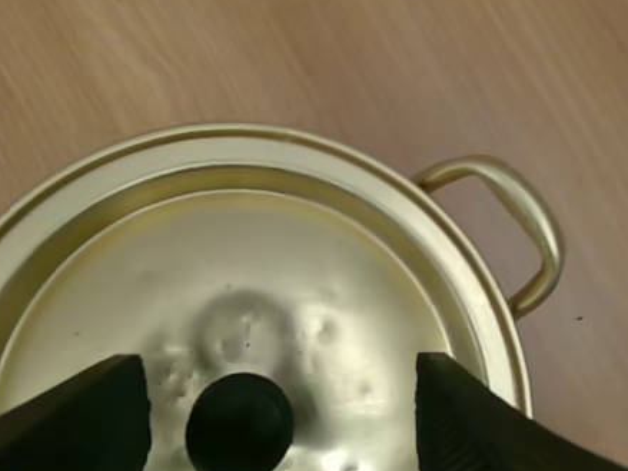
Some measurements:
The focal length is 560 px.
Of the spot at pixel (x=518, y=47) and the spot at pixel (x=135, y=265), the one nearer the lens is the spot at pixel (x=135, y=265).
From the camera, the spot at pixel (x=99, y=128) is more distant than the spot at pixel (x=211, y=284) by 7.9 cm.
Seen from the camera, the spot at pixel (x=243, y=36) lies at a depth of 25.6 cm.
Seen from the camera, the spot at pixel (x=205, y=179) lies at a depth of 16.7 cm.
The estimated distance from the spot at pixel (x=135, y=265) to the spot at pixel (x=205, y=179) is 3.2 cm.
